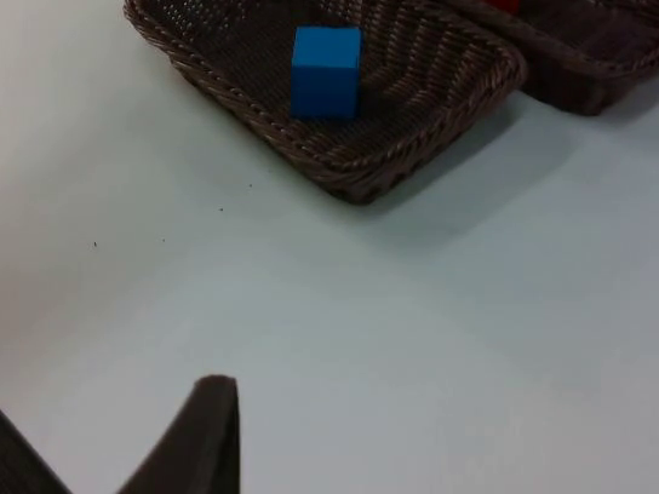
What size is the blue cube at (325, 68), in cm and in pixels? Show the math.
Actual size ≈ 6.7 cm
Endpoints: (324, 116), (327, 28)
Size in pixels = √((327 - 324)² + (116 - 28)²) = 88 px
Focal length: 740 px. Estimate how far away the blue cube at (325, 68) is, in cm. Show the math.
Depth = focal length · actual size / size in pixels = 740 · 6.7 / 88 = 56.3 cm
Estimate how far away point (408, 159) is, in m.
0.49
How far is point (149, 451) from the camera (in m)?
0.41
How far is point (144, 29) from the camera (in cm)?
58.3
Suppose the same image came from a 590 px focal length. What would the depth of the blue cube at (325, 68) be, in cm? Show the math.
Depth = focal length · actual size / size in pixels = 590 · 6.7 / 88 = 44.9 cm
